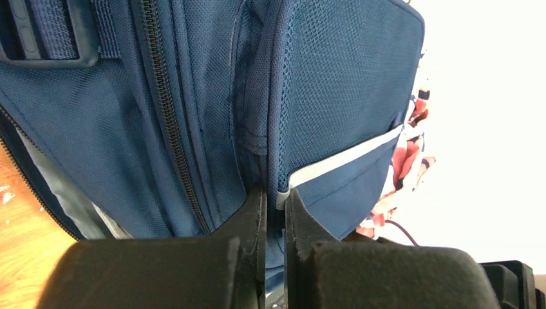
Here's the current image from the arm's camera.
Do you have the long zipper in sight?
yes

